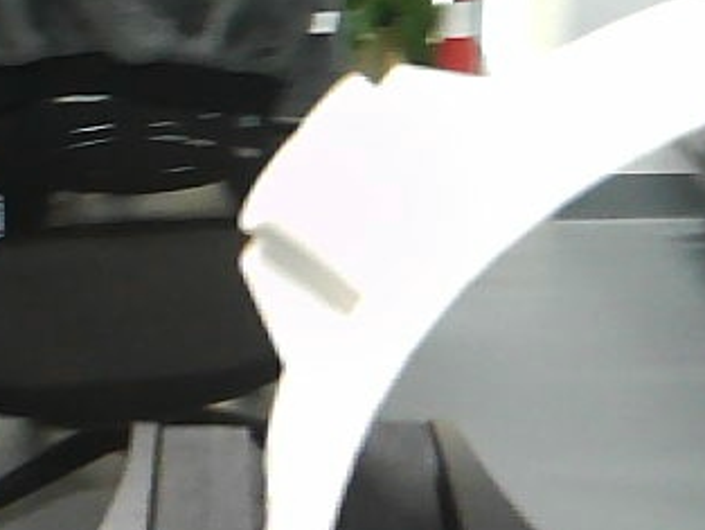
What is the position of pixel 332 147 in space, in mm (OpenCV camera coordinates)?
(-2, -12, 119)

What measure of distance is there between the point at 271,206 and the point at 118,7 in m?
1.601

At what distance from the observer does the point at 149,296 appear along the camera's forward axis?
4.858 feet

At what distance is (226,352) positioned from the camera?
1.360 meters

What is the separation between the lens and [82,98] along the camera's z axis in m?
1.659

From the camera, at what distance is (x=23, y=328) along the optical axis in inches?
55.97

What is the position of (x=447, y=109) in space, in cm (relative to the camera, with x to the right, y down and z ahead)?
(0.9, -1.4, 10.1)

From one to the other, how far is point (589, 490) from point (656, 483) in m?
0.104

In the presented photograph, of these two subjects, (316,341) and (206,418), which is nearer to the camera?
(316,341)

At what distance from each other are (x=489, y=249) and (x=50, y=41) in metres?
1.660

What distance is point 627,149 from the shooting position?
8.5 centimetres

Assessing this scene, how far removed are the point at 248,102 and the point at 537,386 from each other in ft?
2.401

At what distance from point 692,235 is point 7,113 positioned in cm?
151.1

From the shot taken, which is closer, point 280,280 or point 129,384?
point 280,280

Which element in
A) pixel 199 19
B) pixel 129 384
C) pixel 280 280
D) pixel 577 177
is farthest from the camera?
pixel 199 19

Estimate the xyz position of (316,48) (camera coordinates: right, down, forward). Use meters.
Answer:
(-0.052, -0.324, 1.661)

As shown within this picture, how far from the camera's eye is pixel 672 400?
76.67 inches

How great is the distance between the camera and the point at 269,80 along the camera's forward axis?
65.33 inches

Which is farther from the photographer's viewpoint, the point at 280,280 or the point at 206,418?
the point at 206,418

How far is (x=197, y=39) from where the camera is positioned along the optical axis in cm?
165.6

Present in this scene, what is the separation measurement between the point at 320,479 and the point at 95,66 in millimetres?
1648

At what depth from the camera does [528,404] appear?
1946 mm

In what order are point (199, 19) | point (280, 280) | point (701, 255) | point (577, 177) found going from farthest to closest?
point (701, 255) > point (199, 19) > point (280, 280) > point (577, 177)
